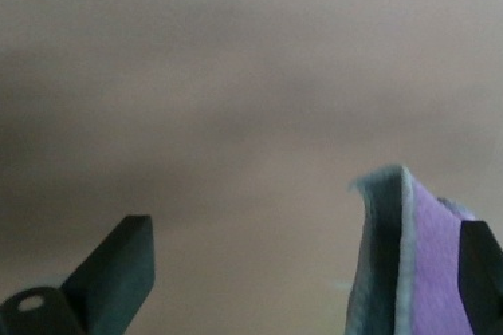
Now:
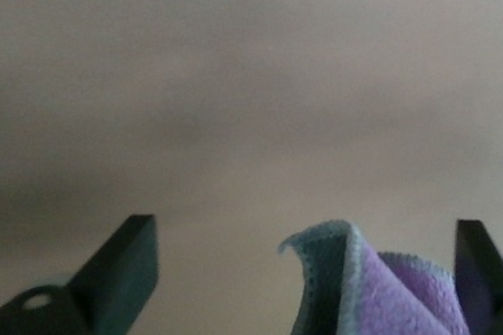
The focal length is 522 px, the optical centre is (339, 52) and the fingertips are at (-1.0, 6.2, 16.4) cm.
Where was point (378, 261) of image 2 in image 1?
[430, 197]
